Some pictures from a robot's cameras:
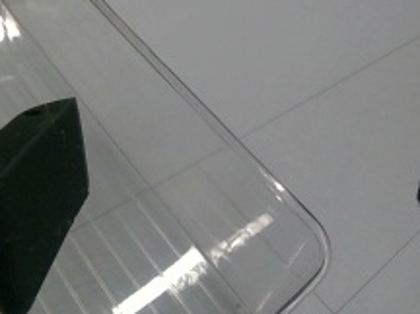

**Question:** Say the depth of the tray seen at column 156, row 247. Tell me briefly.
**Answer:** Roughly 16.7 cm.

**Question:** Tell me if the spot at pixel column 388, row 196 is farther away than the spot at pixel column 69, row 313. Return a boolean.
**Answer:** true

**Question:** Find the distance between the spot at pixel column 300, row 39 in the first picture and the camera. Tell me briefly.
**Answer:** Depth: 27.0 cm.

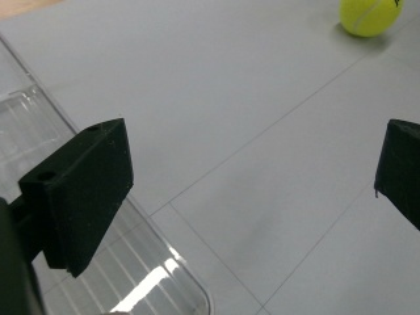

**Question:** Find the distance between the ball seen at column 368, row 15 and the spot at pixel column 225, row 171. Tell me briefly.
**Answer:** Close to 24.5 cm.

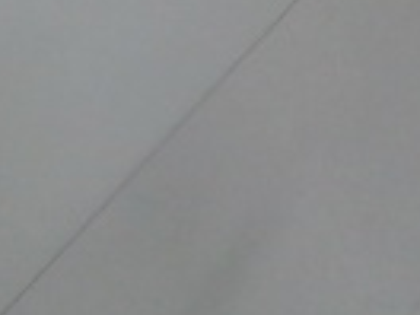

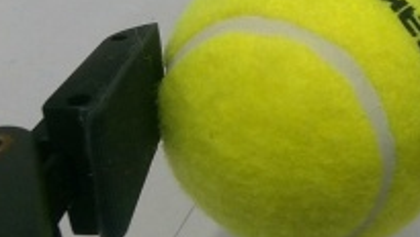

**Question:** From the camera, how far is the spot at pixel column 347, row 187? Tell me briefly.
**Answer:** I'd estimate 8.4 cm.

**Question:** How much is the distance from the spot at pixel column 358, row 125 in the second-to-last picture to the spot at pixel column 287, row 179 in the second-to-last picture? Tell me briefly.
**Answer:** Roughly 3.4 cm.

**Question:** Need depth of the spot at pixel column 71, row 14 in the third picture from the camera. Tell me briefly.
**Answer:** Looks like 24.5 cm.

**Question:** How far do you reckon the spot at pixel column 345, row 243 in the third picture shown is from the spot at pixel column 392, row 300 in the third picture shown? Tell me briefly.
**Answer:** I'd say 2.1 cm.

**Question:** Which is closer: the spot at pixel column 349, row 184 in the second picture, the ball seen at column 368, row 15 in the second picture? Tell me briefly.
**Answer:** I'd say the spot at pixel column 349, row 184 in the second picture.

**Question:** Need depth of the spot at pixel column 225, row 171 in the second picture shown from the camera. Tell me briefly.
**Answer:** It's 21.4 cm away.

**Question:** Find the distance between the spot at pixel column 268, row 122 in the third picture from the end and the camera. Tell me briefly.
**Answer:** 24.6 cm, roughly.

